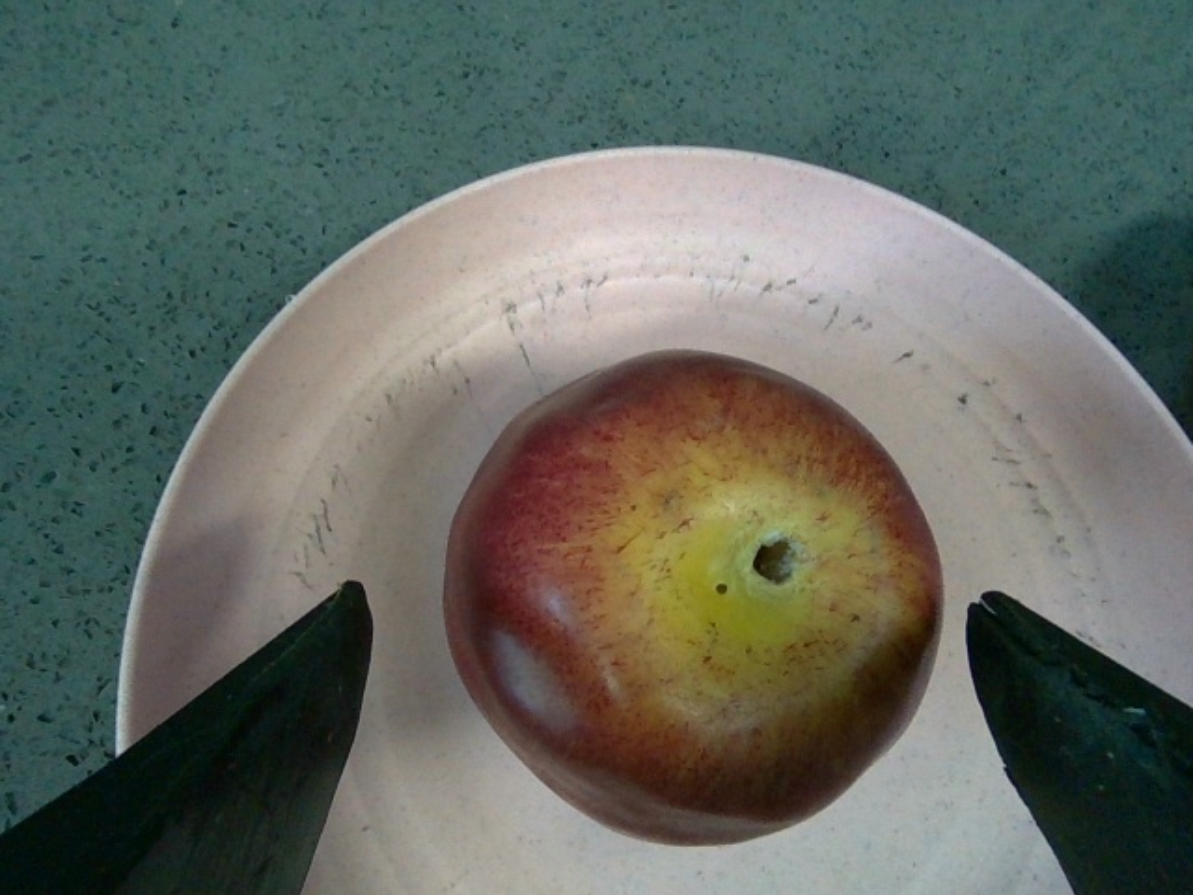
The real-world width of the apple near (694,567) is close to 2.8 inches.
